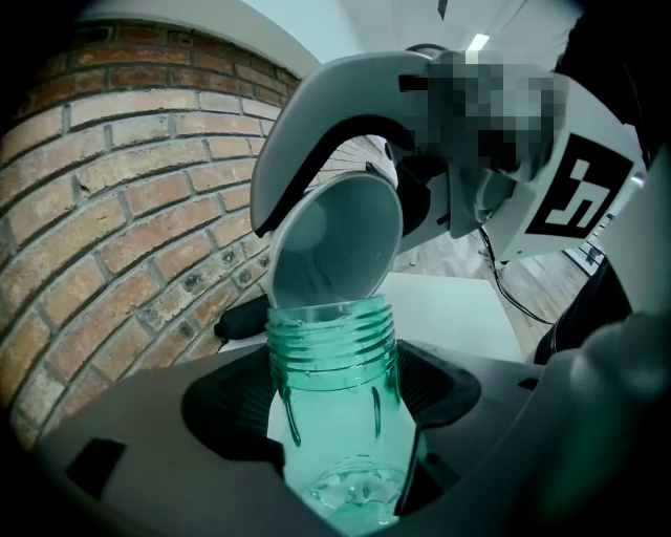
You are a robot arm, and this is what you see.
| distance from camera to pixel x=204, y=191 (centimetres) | 23.9 |
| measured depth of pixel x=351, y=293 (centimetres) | 11.2 |
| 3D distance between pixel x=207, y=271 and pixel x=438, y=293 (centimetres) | 51.1 |
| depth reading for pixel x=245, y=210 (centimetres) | 33.9 |
